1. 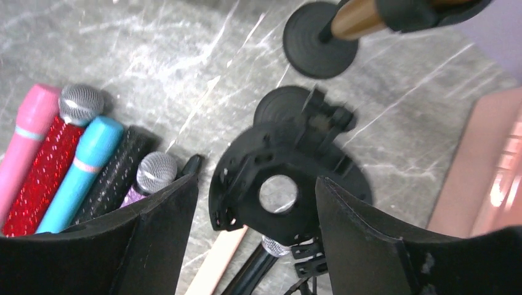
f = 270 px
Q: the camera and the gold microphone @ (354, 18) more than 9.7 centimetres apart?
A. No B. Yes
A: B
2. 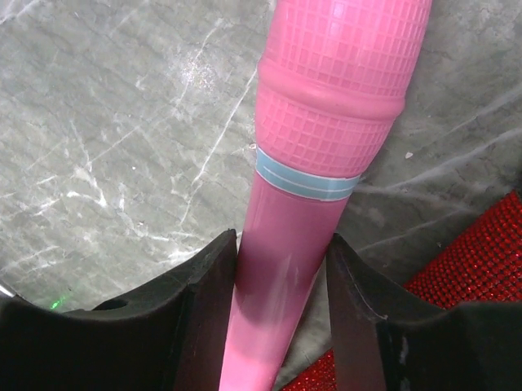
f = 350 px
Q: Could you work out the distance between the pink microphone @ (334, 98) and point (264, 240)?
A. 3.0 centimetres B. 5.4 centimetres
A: B
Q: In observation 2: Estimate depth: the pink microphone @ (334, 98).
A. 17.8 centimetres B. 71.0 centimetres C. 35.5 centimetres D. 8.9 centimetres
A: D
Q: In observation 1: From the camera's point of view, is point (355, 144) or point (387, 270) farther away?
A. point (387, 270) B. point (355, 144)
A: B
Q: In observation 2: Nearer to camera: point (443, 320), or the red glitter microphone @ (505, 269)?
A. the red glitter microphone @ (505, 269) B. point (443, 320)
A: B
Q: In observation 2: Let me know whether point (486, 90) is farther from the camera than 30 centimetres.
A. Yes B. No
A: B
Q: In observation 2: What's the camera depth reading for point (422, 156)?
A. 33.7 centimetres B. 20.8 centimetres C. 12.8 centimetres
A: C
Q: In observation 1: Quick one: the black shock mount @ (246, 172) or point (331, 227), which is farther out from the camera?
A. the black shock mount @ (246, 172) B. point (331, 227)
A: A
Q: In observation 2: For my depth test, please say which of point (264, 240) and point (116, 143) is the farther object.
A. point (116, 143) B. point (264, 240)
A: A
